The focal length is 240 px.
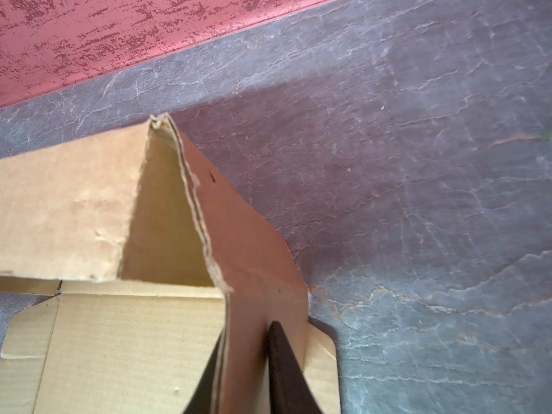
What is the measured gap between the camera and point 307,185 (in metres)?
0.225

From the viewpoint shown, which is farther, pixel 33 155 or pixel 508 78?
pixel 508 78

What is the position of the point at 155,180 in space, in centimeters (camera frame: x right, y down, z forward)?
(-3.9, -0.8, 7.3)

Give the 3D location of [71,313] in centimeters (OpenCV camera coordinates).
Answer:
(-22.8, 11.2, 24.1)

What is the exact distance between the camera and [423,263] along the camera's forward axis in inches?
7.33

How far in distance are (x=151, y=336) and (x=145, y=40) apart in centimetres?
39.1

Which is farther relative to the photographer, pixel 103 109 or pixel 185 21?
pixel 103 109

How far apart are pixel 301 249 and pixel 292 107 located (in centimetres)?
13.9

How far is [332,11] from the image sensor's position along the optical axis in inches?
10.77

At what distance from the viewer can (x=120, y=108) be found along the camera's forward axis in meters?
0.333

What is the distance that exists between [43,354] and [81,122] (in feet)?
1.022

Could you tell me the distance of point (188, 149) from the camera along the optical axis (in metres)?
0.076

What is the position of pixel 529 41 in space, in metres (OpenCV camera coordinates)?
(0.199, -0.123, 0.211)

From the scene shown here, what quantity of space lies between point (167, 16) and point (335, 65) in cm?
24.9

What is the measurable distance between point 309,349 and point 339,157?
0.493 feet

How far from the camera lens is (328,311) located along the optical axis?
0.191 m

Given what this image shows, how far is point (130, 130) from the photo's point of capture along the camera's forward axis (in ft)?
0.245

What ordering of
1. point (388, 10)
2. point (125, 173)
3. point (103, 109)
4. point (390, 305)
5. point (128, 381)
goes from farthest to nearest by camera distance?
point (103, 109) → point (388, 10) → point (128, 381) → point (390, 305) → point (125, 173)

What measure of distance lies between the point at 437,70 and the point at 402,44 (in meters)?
0.042

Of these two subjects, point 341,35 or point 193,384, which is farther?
point 341,35

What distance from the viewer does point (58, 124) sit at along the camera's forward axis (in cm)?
36.9

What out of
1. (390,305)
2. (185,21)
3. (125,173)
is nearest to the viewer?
(125,173)

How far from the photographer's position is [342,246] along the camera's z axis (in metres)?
0.202
